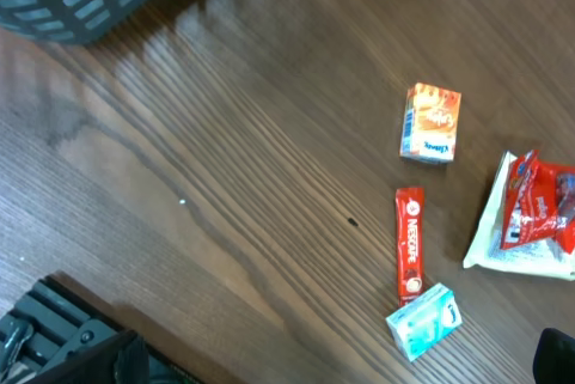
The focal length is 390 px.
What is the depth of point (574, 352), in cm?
8.0
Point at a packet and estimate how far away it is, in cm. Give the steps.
Location: (427, 320)
Opposite edges: (396, 342), (454, 300)
Size in pixels = √((454 - 396)² + (342 - 300)²) = 72 px
Physical size ≈ 7.5 cm
Distance from the camera = focal length · physical size / size in pixels = 390 · 7.5 / 72 = 40.6 cm
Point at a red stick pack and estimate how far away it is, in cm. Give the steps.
Location: (410, 195)
Opposite edges: (410, 188), (410, 300)
Size in pixels = 300 - 188 = 112 px
Physical size ≈ 12.2 cm
Distance from the camera = focal length · physical size / size in pixels = 390 · 12.2 / 112 = 42.5 cm
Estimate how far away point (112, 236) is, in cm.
34.2
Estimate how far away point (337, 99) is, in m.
0.397
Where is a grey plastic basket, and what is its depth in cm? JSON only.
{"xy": [66, 19], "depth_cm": 26.7}
